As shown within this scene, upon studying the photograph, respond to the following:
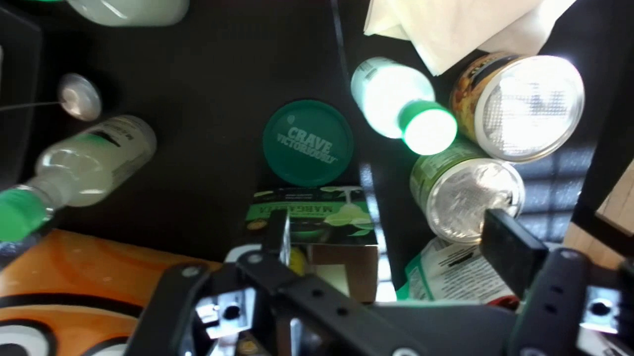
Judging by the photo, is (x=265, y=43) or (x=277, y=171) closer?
(x=265, y=43)

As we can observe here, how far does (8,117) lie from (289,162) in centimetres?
23.4

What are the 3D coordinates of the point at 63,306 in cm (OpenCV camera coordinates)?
(-21.0, 10.4, 29.8)

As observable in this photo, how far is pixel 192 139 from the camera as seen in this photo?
35.2 cm

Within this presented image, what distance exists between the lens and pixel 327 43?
32.0cm

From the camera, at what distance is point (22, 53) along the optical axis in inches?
10.81

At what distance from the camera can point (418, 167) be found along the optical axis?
13.97 inches

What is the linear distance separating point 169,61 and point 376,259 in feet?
0.813

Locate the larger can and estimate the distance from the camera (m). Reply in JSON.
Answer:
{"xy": [530, 109], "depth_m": 0.289}

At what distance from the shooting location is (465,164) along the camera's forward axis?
1.006 ft

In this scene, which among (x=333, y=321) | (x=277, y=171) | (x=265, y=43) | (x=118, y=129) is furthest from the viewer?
(x=277, y=171)

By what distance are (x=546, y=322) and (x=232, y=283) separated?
0.083 metres

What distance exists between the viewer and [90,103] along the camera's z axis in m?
0.311

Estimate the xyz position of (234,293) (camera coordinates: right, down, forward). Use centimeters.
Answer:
(-2.6, 3.5, 11.2)

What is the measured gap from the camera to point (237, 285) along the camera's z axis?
0.111m

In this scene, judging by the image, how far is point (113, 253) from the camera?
365mm

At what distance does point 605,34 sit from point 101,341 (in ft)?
1.641

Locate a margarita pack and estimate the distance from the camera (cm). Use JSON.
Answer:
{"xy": [317, 218], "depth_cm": 30.8}

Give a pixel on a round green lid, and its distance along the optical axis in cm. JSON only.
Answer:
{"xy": [308, 144], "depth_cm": 35.1}

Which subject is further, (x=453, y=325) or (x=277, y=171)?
(x=277, y=171)

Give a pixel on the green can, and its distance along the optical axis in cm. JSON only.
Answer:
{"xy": [470, 200], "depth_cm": 32.2}
